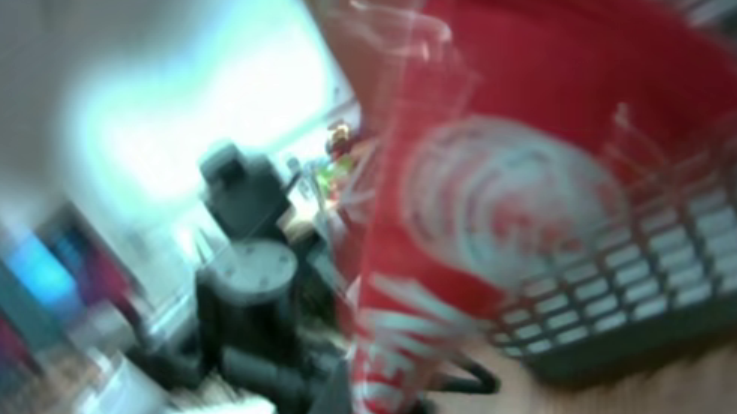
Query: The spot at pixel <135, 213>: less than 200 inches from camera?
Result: Yes.
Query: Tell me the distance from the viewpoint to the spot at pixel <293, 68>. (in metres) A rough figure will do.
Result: 2.67 metres.
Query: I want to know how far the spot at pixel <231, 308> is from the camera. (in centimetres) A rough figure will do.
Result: 33 centimetres.
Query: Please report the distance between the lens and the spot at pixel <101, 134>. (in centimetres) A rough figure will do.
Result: 288 centimetres.
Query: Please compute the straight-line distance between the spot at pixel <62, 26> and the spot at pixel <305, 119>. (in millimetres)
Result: 1480 millimetres.
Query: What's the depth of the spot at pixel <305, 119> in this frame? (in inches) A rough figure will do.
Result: 108 inches.
